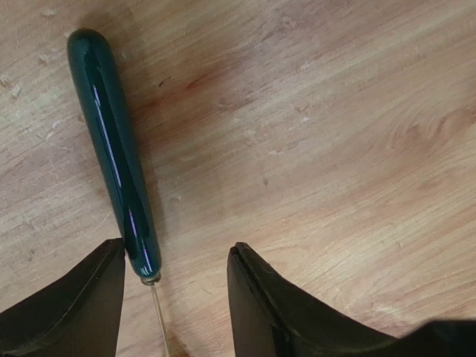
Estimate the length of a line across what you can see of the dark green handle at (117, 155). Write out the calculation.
Actual span ~ 1.2 cm
Edge pixels: (98, 161), (136, 150)
Span in the image = sqrt((136 - 98)**2 + (161 - 150)**2) = 40 px
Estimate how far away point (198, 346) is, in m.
0.20
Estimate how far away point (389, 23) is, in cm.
12.9
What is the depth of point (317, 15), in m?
0.13
